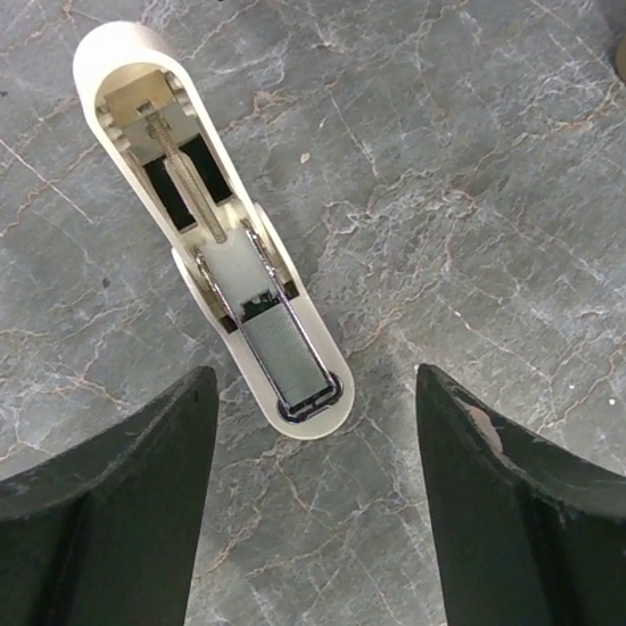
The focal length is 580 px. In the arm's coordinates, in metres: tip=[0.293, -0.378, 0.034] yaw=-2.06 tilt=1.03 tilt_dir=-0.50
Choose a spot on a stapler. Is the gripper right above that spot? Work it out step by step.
Stapler: pixel (150, 125)
Going straight down, the gripper lands at: (314, 382)
Gap right in the picture ≈ -0.034 m
Gap up in the picture ≈ 0.052 m
Picture right, in the arm's axes = (cos(yaw), sin(yaw)) = (cos(-2.06), sin(-2.06)) = (-0.470, -0.883)
Picture up, in the arm's axes = (-sin(yaw), cos(yaw)) = (0.883, -0.470)
Move = gap right × picture right + gap up × picture up = -0.034 × (-0.470, -0.883) + 0.052 × (0.883, -0.470) = (0.062, 0.006) m
Target = tip + move = (0.293, -0.378) + (0.062, 0.006) = (0.355, -0.372) m
Length of the move = √(0.062² + 0.006²) = 0.062 m
Lined up (within 0.02 m)? 0.062 ≥ 0.02, so no
